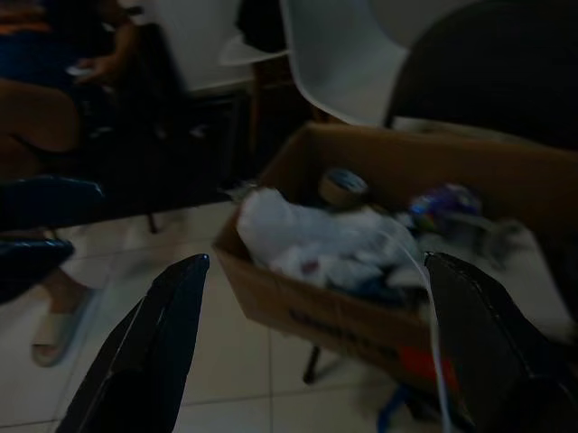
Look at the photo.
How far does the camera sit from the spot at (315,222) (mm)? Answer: ~447 mm
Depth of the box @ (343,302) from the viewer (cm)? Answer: ~38.5 cm
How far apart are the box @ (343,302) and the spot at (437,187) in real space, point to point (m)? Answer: ~0.271 m
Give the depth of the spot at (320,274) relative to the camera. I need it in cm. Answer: ~41.8 cm
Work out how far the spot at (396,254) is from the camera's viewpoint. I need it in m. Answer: ~0.435 m
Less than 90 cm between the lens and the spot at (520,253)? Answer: yep
